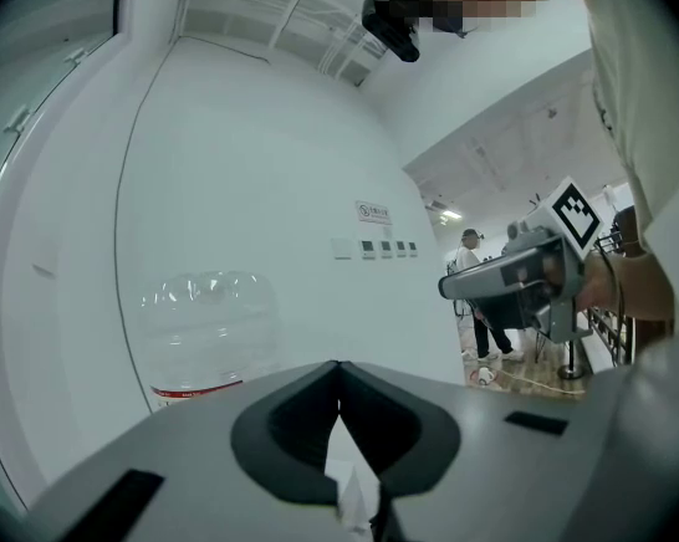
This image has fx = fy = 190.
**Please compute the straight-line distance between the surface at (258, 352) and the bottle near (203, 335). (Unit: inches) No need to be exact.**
3 inches

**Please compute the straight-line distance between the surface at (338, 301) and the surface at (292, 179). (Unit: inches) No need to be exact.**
22 inches

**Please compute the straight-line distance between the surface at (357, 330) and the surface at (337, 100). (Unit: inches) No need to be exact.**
66 inches

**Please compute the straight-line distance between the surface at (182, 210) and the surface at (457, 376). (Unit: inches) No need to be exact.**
71 inches

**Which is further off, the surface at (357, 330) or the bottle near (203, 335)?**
The surface at (357, 330)

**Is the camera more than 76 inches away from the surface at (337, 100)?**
No

